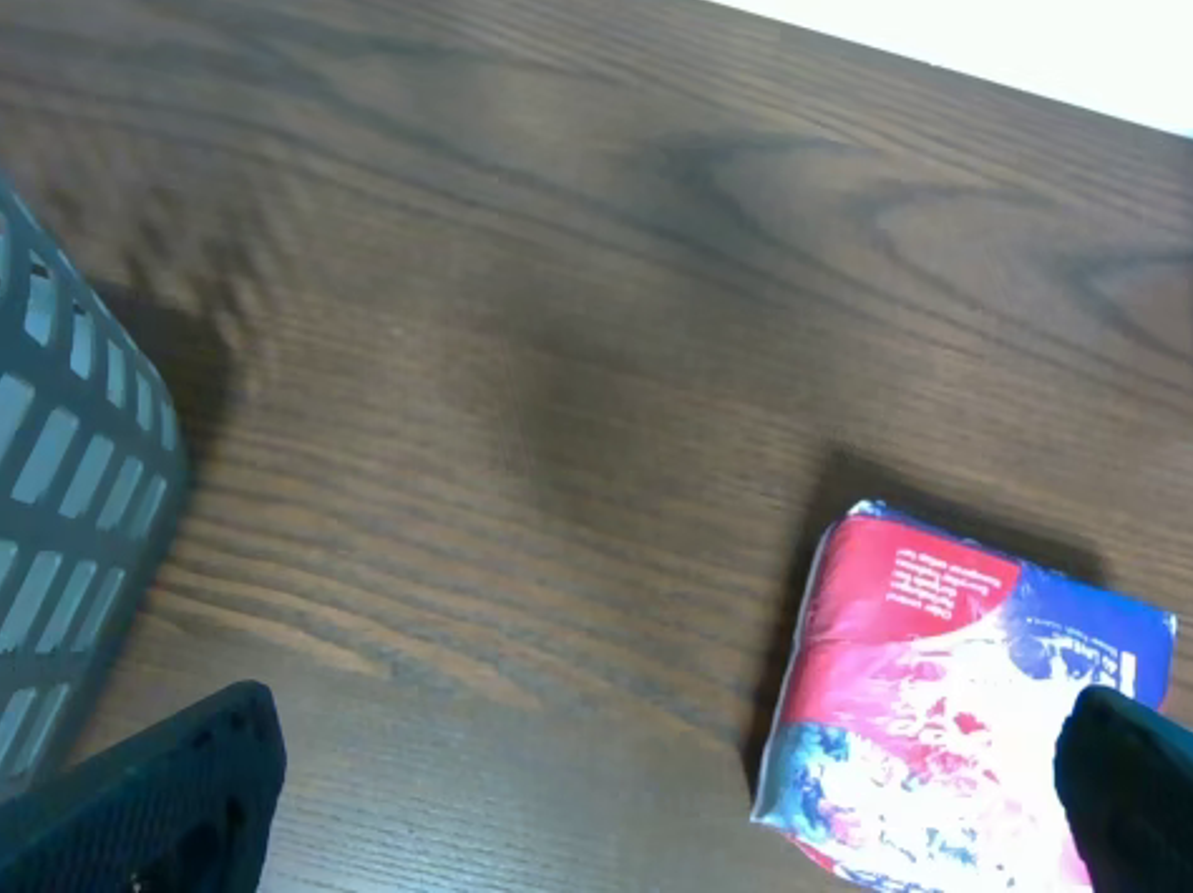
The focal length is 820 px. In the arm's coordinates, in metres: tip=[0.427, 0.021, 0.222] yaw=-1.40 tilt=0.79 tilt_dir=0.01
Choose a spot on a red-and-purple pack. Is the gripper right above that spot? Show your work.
Red-and-purple pack: at (952, 645)
Spot straight below the gripper: (569, 717)
Gap right in the image ≈ 0.127 m
Gap up in the image ≈ 0.025 m
Image right, in the arm's axes = (cos(yaw), sin(yaw)) = (cos(-1.40), sin(-1.40)) = (0.170, -0.985)
Image up, in the arm's axes = (-sin(yaw), cos(yaw)) = (0.985, 0.170)
Move = gap right · image right + gap up · image up = 0.127 · (0.170, -0.985) + 0.025 · (0.985, 0.170) = (0.046, -0.121) m
Goal = tip + move = (0.427, 0.021) + (0.046, -0.121) = (0.473, -0.100) m
Distance to move = √(0.046² + (-0.121)²) = 0.129 m
Lined up (within 0.02 m)? 0.129 ≥ 0.02, so no
